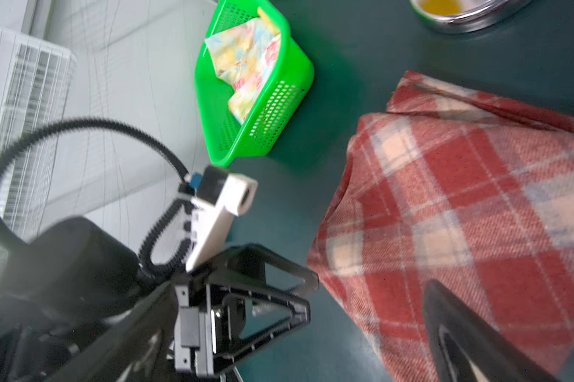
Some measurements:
Query: How far to the left or right of where the gripper is pointing is the cloth located at (489, 197)?
Result: 16.4 cm right
Query: Measured only along the gripper's pointing direction, how far away from the fingertips is the cloth located at (489, 197)?
Result: 11.1 cm
